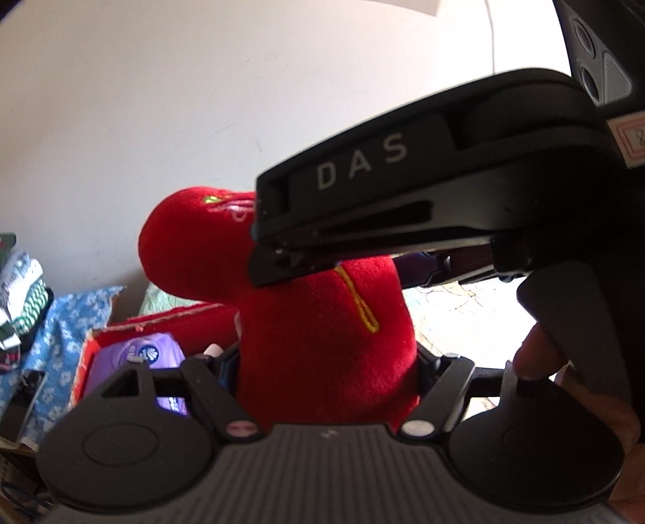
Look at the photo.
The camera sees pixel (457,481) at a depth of 1.7 in.
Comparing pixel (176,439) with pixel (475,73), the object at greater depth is pixel (475,73).
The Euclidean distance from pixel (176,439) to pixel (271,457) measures 0.9 in.
